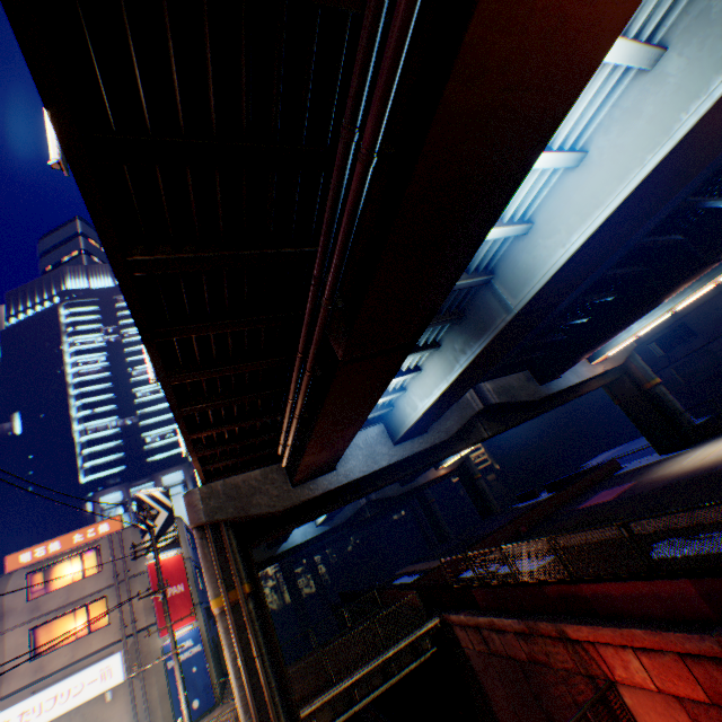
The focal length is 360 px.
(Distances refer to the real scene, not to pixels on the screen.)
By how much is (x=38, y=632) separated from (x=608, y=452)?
58744mm

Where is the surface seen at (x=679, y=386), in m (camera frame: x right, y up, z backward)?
(30.37, -2.42, -34.41)

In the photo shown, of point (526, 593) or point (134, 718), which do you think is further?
point (134, 718)

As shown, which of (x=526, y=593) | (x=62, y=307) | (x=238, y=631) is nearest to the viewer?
(x=526, y=593)

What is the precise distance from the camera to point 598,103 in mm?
6730

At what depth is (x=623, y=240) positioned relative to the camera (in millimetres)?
8906

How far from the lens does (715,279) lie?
19031 mm

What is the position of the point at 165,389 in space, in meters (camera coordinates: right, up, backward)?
(-4.55, -0.67, -8.38)

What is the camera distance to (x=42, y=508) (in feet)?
149

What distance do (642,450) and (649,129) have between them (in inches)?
1609

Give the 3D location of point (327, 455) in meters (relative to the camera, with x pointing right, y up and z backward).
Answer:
(-1.31, -3.72, -14.26)

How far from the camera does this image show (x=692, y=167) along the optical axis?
23.7 feet

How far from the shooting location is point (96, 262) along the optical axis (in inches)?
3007

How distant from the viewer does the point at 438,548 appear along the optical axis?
3938cm

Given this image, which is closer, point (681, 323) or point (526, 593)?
point (526, 593)

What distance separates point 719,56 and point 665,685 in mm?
12448

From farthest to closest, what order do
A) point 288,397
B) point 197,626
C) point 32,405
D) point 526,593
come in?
point 32,405 > point 197,626 > point 526,593 > point 288,397

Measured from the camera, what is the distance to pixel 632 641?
8500mm

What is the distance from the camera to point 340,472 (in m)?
17.0

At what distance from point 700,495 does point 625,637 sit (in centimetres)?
976

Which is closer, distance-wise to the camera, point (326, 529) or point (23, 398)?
point (326, 529)

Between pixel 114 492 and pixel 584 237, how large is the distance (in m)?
59.1

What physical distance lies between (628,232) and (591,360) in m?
19.5
